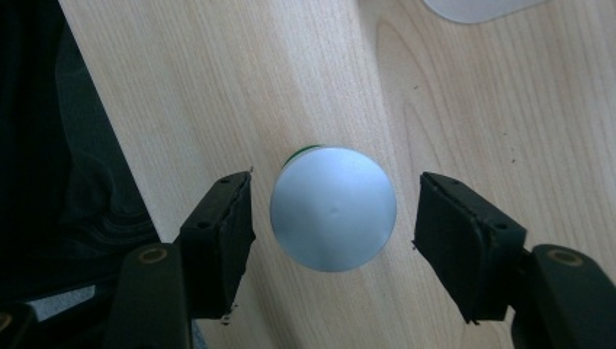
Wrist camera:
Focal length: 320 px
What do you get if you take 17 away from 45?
Taking 17 away from 45 leaves 28.
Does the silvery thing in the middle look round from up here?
Yes, it looks round.
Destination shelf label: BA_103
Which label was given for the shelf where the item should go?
The destination shelf label is BA_103.
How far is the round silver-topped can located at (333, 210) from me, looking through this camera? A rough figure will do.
The distance from the camera to the round silver-topped can located at (333, 210) is 10 centimeters.
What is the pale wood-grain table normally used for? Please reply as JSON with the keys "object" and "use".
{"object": "table", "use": "holding things at a handy height for working or eating"}
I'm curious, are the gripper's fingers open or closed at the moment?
The gripper is open, with a wide gap between its two fingers.
